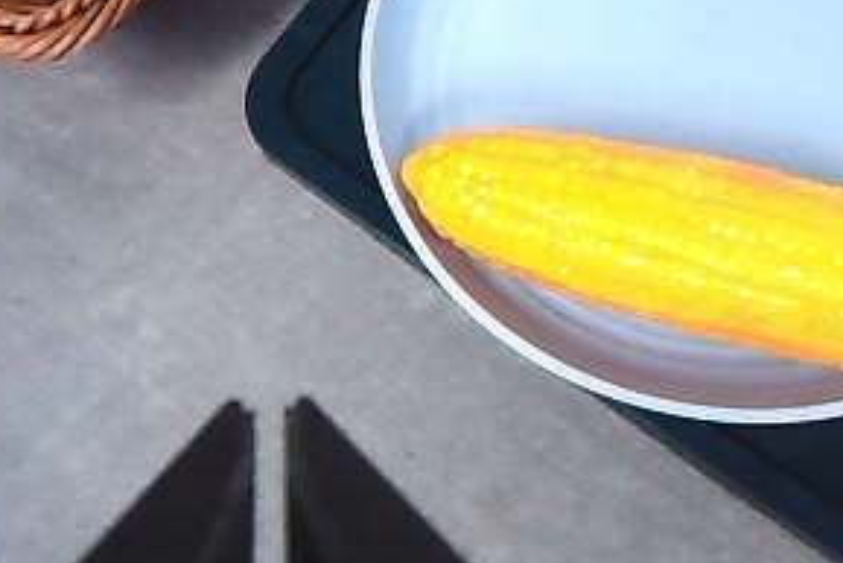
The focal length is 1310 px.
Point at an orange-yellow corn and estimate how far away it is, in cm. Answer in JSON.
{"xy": [727, 249], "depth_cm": 32.2}
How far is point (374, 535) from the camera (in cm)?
9.2
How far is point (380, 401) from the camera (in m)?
0.372
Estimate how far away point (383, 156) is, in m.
0.373
